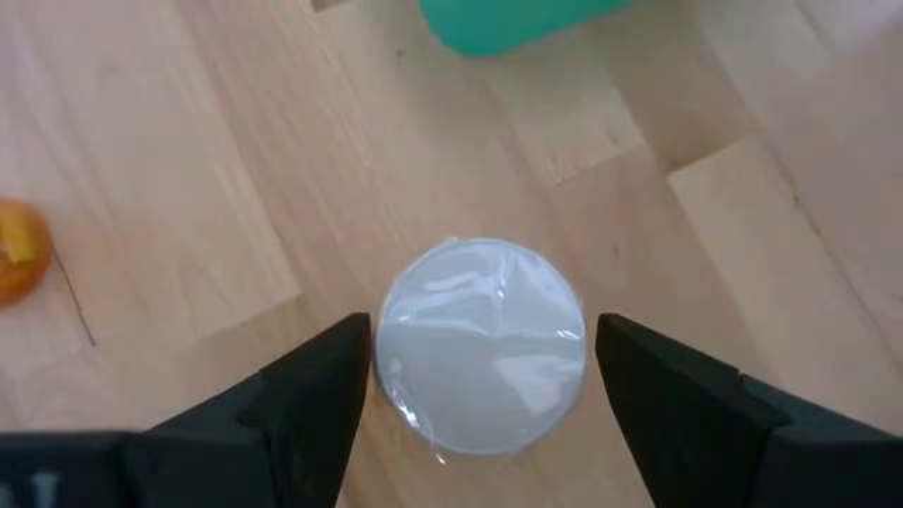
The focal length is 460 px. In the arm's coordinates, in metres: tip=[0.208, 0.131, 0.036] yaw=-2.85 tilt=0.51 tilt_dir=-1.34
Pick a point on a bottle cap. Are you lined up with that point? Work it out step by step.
Bottle cap: at (480, 346)
Where the gripper would land: (495, 332)
Error right in the image: about -0.005 m
Error up in the image: about -0.003 m
Image right, in the arm's axes = (cos(yaw), sin(yaw)) = (cos(-2.85), sin(-2.85)) = (-0.958, -0.287)
Image up, in the arm's axes = (-sin(yaw), cos(yaw)) = (0.287, -0.958)
Move = error right * image right + error up * image up = -0.005 * (-0.958, -0.287) + (-0.003) * (0.287, -0.958) = (0.004, 0.004) m
New position = tip + move = (0.208, 0.131) + (0.004, 0.004) = (0.212, 0.135) m
Distance to move = sqrt(0.004^2 + 0.004^2) = 0.006 m
Lined up (within 0.02 m)? 0.006 < 0.02, so yes
